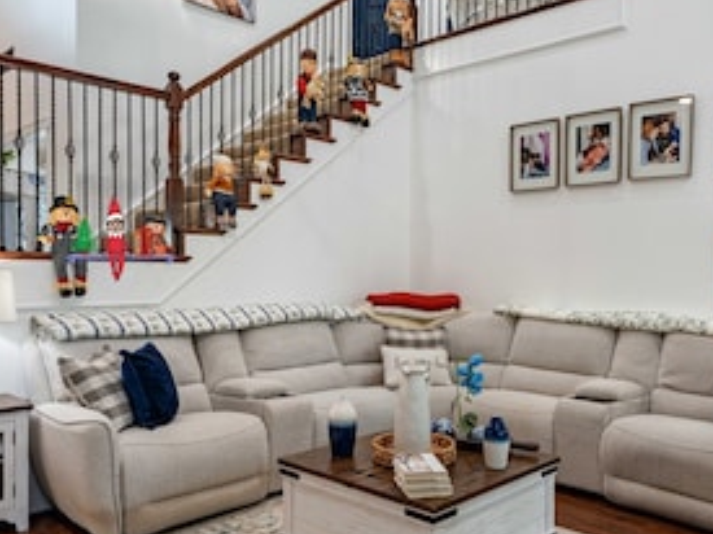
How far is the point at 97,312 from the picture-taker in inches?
165

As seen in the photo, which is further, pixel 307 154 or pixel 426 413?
pixel 307 154

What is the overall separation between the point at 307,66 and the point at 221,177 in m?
1.43

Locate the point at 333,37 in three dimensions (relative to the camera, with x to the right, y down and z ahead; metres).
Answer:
(-0.21, -2.44, 7.29)

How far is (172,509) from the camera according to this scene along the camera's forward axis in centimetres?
334

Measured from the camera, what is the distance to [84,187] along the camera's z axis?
221 inches

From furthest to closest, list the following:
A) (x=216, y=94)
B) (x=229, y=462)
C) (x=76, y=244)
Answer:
(x=216, y=94) → (x=76, y=244) → (x=229, y=462)

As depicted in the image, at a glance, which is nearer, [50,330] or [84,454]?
[84,454]

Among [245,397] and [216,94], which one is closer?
[245,397]

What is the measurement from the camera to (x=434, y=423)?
3.16 meters

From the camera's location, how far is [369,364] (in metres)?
5.20

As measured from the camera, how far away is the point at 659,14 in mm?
4611

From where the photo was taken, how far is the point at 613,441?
354 cm

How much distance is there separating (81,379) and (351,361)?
2.09 meters

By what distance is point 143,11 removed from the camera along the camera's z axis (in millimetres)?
6378

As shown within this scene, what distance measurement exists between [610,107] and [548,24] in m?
0.92

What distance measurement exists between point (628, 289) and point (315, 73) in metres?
3.09

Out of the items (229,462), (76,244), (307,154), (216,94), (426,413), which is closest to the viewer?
(426,413)

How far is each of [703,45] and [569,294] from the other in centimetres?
199

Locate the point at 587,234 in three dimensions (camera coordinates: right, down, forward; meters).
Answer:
(1.80, -0.24, 5.04)

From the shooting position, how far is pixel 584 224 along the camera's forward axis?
16.6 feet

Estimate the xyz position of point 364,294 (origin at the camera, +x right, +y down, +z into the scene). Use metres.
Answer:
(0.10, 0.25, 5.95)

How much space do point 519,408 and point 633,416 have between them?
0.72 meters
